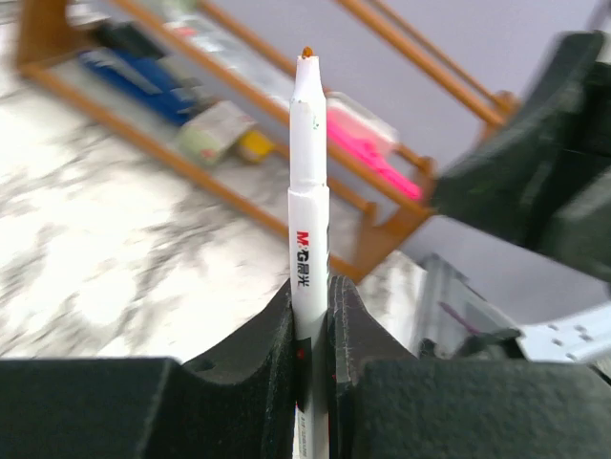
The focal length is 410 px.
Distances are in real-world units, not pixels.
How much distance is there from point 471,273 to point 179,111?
56.8 cm

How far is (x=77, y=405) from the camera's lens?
1.29 inches

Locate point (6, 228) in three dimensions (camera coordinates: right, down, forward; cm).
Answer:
(-26.5, -0.1, 38.7)

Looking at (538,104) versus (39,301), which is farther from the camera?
(39,301)

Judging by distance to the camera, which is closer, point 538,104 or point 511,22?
point 538,104

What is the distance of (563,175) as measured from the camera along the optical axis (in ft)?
0.581

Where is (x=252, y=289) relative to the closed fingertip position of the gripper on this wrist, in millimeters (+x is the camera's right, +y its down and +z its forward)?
(-66, 49, 340)

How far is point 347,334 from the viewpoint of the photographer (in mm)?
91

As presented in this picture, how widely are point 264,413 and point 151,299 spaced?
376 mm

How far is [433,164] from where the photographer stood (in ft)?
1.852

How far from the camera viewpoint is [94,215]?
1.447 feet

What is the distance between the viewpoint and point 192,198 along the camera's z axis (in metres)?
0.532

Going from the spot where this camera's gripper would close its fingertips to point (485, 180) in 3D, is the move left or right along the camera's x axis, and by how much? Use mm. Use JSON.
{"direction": "right", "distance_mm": 63}

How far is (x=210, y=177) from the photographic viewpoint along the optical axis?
0.541 m

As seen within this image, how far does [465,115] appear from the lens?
0.619 meters

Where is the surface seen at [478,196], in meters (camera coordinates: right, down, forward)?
(0.065, -0.012, 0.151)

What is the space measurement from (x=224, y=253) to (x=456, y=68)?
13.76 inches

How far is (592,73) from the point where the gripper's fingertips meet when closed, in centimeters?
15.3

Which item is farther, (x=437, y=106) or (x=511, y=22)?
(x=437, y=106)

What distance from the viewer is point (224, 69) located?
1.462 ft

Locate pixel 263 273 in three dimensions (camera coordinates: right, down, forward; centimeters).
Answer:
(-5.1, 5.4, 51.5)

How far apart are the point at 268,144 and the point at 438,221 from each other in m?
0.327

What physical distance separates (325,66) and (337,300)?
0.606 meters

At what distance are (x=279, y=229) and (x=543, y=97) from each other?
41.1 centimetres

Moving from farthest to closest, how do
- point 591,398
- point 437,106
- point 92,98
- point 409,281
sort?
point 409,281
point 437,106
point 92,98
point 591,398

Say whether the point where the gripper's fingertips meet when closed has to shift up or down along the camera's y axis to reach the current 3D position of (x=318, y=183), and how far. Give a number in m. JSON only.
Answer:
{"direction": "up", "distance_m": 0.031}

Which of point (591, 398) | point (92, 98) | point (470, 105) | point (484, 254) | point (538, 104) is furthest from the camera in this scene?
point (484, 254)
